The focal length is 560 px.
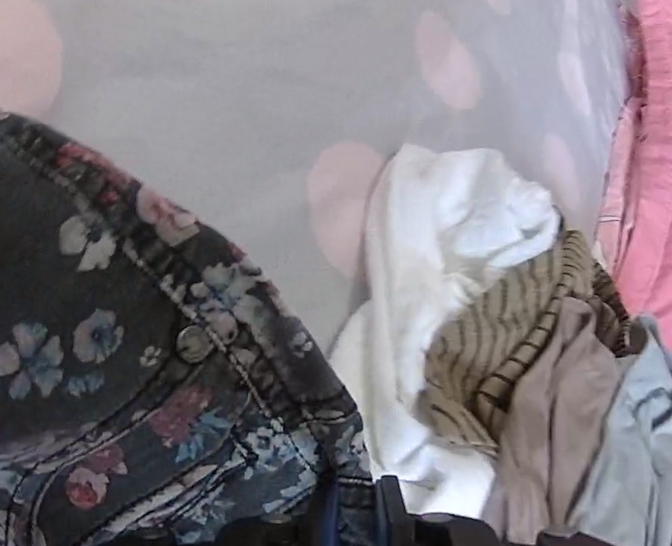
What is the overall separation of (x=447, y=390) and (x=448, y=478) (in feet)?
0.133

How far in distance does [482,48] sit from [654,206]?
11.95 inches

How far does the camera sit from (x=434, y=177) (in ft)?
0.926

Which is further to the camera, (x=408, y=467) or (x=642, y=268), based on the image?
(x=642, y=268)

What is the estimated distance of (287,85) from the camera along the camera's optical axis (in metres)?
0.246

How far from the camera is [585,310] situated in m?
0.327

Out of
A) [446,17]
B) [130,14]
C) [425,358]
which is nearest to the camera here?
[130,14]

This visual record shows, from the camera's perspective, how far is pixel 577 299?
324 millimetres

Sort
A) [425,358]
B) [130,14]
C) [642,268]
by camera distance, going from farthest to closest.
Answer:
[642,268] → [425,358] → [130,14]

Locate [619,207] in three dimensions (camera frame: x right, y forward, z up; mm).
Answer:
(306, 560, 80)

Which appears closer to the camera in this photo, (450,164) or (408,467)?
(408,467)

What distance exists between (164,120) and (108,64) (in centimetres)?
3.1

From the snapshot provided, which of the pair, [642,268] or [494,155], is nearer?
[494,155]

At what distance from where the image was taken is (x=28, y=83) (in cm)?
16.2

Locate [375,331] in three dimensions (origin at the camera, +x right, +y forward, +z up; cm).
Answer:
(1.6, 23.5, -2.4)

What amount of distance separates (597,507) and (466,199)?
17.9 cm

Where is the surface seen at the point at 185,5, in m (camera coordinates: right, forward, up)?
(-0.062, 0.211, 0.113)

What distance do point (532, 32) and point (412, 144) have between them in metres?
0.289

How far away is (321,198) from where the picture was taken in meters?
0.251

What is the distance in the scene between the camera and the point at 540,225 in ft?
0.903

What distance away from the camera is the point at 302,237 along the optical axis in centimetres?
23.9

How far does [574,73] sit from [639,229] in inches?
7.30

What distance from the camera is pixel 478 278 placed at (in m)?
0.272
